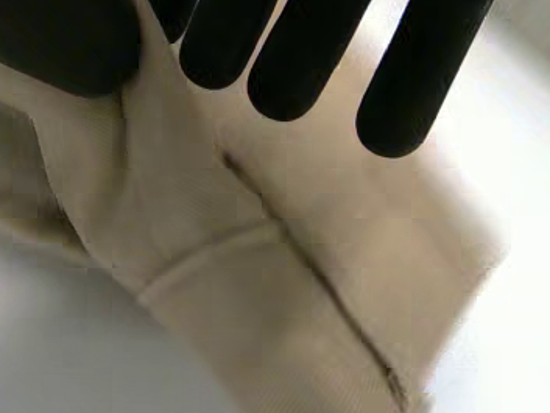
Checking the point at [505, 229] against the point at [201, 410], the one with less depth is the point at [201, 410].
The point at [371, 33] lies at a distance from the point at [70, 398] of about 14.6 inches.
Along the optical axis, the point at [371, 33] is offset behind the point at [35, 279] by 11.3 inches.
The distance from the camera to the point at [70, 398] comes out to 6.2 inches.
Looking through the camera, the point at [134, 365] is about 6.8 inches away.
